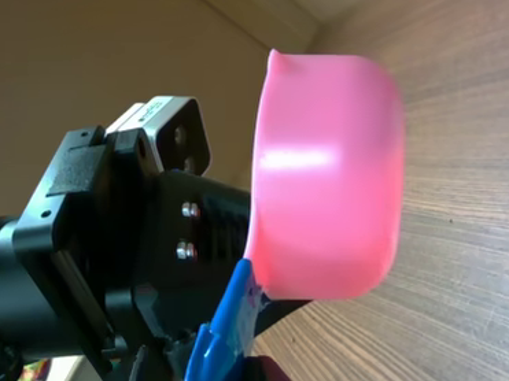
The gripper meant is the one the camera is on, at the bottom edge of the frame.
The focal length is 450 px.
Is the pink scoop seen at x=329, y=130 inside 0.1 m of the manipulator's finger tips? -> Yes.
